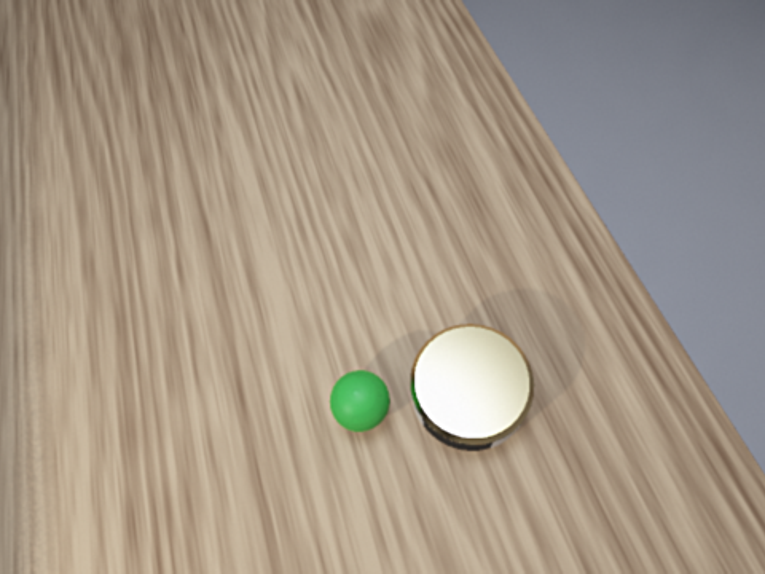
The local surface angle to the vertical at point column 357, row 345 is 90°.
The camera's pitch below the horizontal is 63°.
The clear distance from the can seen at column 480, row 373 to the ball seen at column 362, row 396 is 15 millimetres.
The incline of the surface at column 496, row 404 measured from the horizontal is 0°.
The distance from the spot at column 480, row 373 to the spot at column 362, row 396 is 82 millimetres.
